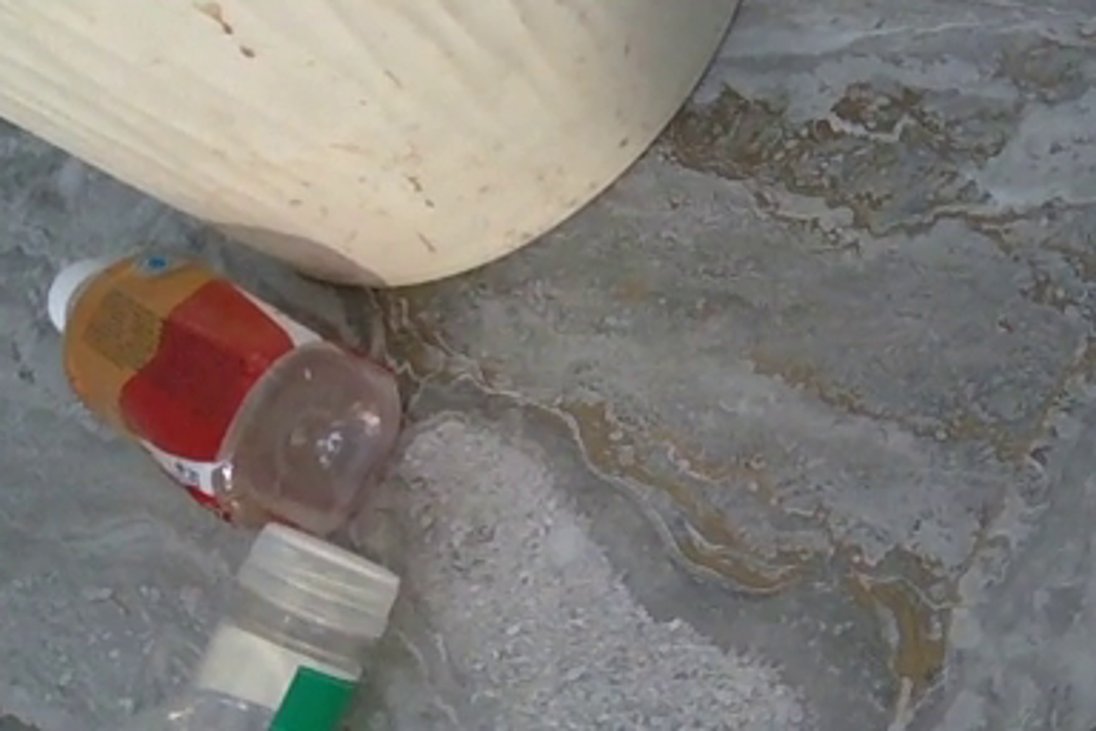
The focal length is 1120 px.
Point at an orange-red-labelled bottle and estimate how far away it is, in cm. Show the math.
Location: (275, 424)
Edge pixels: (165, 467), (258, 303)
Span in the image = sqrt((258 - 165)^2 + (467 - 303)^2) = 189 px
Actual span ≈ 5.1 cm
Depth = focal length * actual span / span in the image = 1120 * 5.1 / 189 = 30.2 cm
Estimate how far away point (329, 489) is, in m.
0.32
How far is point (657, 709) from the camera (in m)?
0.27
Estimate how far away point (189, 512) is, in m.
0.37
